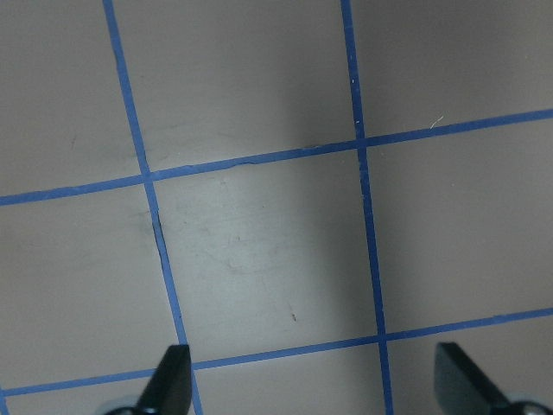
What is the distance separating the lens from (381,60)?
42.5 centimetres

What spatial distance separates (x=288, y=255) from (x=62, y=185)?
0.265 meters

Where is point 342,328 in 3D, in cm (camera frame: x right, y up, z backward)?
(7.6, -14.8, -48.8)

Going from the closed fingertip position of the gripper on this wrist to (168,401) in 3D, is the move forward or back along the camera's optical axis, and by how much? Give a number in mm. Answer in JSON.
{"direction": "back", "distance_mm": 44}

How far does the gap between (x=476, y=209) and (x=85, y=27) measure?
0.470m

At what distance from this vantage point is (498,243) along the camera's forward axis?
470 millimetres

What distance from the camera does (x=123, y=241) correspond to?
459 millimetres

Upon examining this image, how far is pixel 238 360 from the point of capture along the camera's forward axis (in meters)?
0.494

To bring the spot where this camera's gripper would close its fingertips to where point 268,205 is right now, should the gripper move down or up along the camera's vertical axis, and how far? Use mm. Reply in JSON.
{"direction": "up", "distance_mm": 60}

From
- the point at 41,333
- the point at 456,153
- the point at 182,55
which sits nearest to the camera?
the point at 182,55

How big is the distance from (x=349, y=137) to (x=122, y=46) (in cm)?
25.9

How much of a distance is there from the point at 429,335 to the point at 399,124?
0.853 feet

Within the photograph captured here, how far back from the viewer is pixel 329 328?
1.599 ft

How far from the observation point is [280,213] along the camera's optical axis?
1.500 feet

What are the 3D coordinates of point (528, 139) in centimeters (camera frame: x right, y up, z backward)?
(27.7, 7.5, -44.5)

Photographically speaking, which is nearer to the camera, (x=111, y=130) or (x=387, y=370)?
(x=111, y=130)

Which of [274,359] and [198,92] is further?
[274,359]

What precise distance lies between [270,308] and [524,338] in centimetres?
31.9

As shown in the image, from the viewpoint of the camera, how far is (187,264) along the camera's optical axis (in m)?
0.467

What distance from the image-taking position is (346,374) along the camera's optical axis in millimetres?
501

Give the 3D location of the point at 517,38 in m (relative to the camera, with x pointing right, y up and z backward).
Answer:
(0.252, 0.179, -0.424)

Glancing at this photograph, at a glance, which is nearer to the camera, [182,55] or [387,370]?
[182,55]

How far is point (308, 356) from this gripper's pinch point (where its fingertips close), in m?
0.358

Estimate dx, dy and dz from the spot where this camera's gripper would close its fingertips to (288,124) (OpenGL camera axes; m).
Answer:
(-0.003, 0.148, -0.277)

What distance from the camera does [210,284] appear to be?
1.551 feet

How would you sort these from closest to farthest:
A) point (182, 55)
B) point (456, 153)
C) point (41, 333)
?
point (182, 55), point (456, 153), point (41, 333)

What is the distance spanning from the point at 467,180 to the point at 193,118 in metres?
0.315
